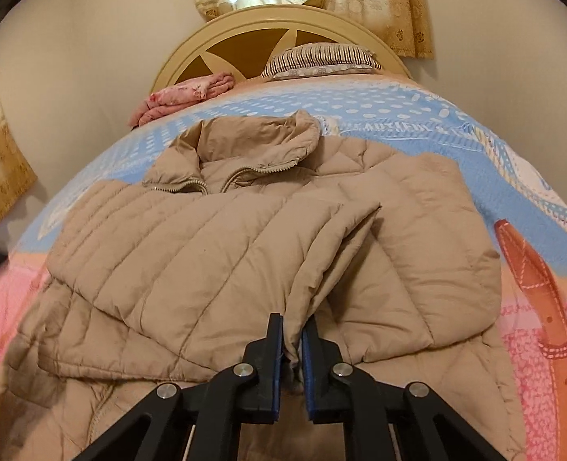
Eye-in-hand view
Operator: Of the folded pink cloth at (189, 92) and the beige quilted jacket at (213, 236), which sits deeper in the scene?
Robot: folded pink cloth
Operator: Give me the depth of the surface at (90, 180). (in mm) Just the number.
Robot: 621
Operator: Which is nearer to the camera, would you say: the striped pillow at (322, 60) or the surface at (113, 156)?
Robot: surface at (113, 156)
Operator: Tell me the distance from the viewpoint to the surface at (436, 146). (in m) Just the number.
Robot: 0.319
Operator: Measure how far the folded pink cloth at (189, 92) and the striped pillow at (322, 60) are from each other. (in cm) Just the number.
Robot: 69.0
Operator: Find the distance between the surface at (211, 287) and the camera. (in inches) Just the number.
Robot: 5.1
